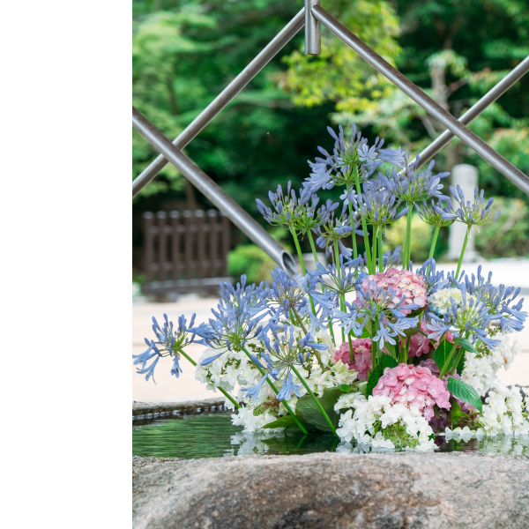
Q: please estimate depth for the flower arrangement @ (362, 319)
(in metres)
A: 2.341
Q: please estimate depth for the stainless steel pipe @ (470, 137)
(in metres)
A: 2.371
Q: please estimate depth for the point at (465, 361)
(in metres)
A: 2.574
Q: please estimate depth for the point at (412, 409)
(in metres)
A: 2.392
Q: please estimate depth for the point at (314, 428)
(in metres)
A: 2.583
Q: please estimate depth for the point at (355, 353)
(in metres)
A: 2.574
